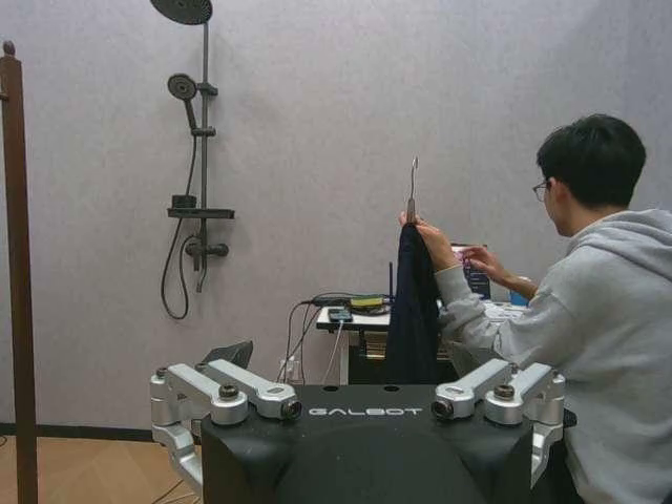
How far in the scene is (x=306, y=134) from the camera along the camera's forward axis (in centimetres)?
184.8

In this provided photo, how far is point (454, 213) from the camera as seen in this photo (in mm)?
1824

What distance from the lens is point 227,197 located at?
6.203ft

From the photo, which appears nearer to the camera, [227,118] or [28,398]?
[28,398]

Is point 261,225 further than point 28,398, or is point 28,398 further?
point 261,225

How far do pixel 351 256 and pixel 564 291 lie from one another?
1.165m

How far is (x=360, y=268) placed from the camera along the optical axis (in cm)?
186.5

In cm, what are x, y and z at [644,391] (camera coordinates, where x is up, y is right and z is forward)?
(-23.3, 53.6, 70.0)

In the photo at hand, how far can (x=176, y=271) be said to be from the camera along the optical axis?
1.924 metres

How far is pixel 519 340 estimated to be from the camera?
0.804 metres

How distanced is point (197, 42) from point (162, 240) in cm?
92.2

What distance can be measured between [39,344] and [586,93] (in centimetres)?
276.1

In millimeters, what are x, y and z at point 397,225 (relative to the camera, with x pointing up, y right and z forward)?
(131, 289, 1803)

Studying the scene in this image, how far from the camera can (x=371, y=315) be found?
1.449 metres

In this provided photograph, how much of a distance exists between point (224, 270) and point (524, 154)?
143.6 centimetres

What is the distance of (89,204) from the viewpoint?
6.373 feet

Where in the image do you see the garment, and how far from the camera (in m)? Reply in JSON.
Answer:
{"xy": [412, 314], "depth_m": 0.831}

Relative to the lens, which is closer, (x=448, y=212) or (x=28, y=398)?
(x=28, y=398)
